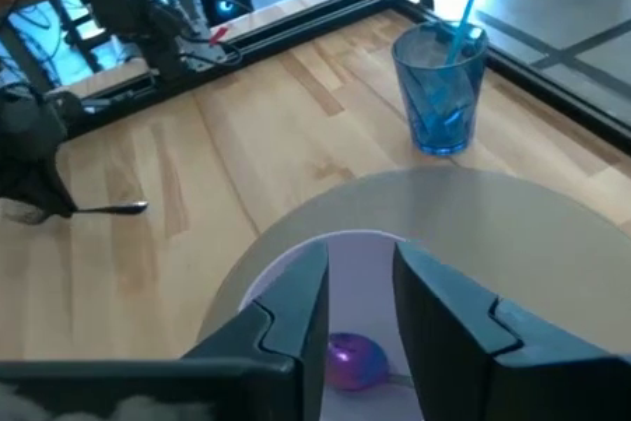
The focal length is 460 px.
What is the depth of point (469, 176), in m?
0.455
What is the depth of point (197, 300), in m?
0.415
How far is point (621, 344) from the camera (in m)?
0.315
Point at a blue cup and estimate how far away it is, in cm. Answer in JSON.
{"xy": [438, 86], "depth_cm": 41.7}
